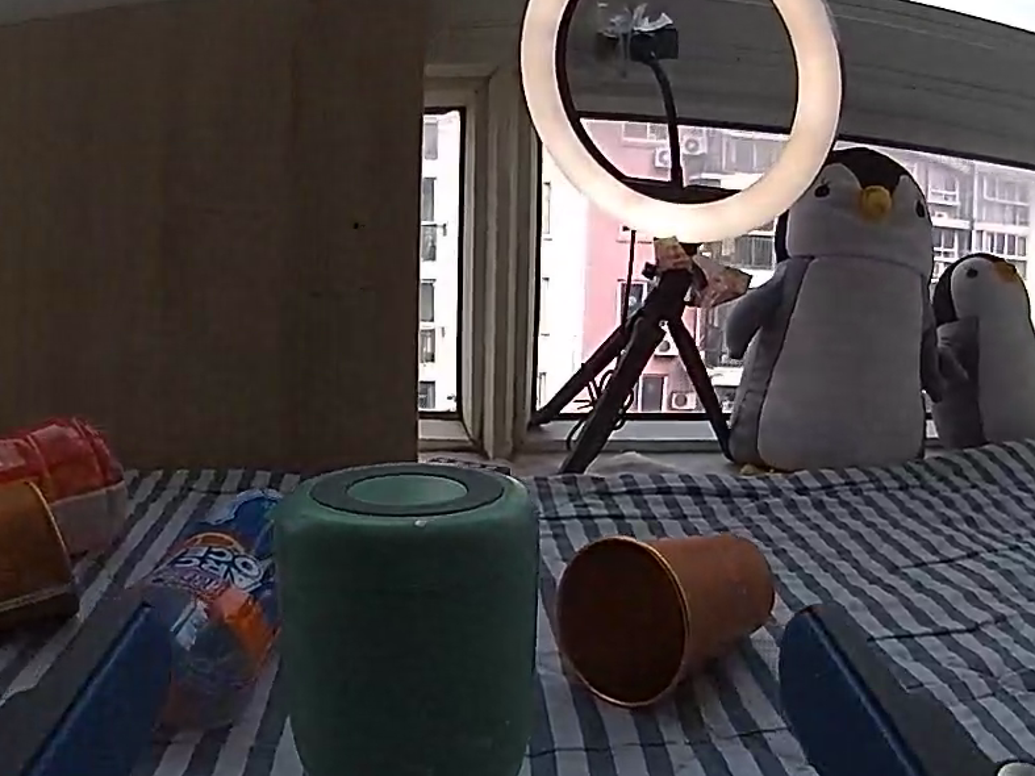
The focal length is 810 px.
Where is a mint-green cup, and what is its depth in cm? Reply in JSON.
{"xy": [405, 570], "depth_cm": 20.0}
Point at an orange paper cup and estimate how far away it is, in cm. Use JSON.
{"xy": [647, 610], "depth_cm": 35.2}
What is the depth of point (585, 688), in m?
0.336
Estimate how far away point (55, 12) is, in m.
0.650
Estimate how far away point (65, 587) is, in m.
0.352
